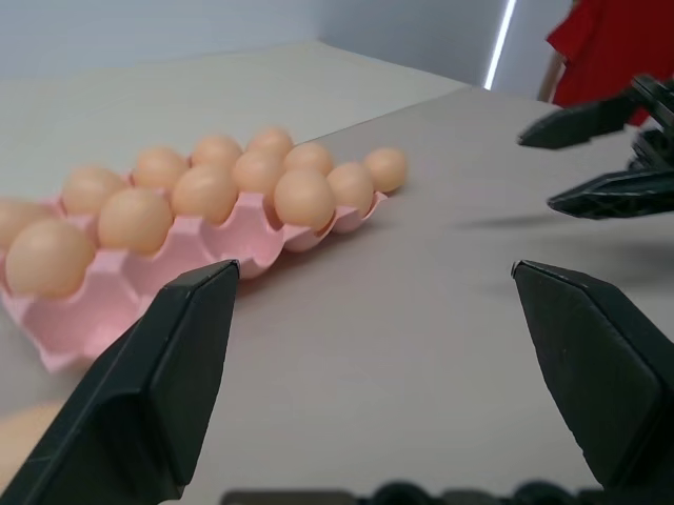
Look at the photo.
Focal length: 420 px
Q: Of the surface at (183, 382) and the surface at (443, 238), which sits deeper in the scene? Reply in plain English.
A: The surface at (443, 238) lies farther out.
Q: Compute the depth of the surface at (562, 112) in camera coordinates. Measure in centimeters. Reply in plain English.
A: I'd estimate 27.2 cm.
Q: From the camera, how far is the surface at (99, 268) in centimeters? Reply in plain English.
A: It's about 20.5 cm away.
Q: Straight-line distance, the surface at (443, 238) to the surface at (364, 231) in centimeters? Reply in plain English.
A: Just about 6.0 cm.
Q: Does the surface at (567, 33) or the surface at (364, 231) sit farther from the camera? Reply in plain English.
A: The surface at (567, 33).
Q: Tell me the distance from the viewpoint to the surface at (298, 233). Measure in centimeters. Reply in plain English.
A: Roughly 24.7 cm.
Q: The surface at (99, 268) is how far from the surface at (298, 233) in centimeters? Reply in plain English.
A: ~10.7 cm
